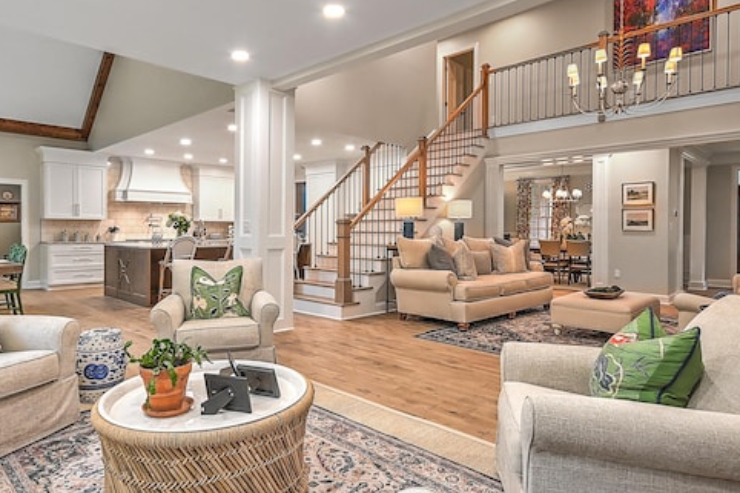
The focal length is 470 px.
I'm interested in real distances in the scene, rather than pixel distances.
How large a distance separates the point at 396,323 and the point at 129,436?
435cm

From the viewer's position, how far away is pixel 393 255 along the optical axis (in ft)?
21.8

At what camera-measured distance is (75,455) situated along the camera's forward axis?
2265mm

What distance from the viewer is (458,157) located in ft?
26.9

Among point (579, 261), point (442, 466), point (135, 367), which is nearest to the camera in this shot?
point (442, 466)

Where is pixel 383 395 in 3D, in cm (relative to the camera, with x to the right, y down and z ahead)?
(8, 101, 326)

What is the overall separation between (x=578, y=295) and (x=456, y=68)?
6.14 meters

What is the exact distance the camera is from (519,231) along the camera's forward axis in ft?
42.6

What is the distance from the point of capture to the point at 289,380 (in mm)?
2273

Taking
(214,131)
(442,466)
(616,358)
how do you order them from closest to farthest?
1. (616,358)
2. (442,466)
3. (214,131)

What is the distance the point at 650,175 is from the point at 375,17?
6.43 metres

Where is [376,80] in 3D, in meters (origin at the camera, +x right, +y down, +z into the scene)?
(0.10, -2.82, 7.95)

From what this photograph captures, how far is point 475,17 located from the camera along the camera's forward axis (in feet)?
10.9

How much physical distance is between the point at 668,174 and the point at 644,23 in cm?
235

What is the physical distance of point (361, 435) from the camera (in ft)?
8.51

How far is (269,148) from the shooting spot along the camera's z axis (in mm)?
4887

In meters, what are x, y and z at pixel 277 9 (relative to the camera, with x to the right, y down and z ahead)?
(-0.66, -1.68, 3.25)

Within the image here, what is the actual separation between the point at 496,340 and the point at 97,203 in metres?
7.92

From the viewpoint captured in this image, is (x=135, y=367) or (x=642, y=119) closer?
(x=135, y=367)

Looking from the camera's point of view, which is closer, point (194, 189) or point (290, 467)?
point (290, 467)

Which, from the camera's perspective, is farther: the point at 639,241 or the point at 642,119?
the point at 639,241

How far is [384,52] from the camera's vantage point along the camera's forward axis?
406cm

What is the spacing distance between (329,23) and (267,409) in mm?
2847
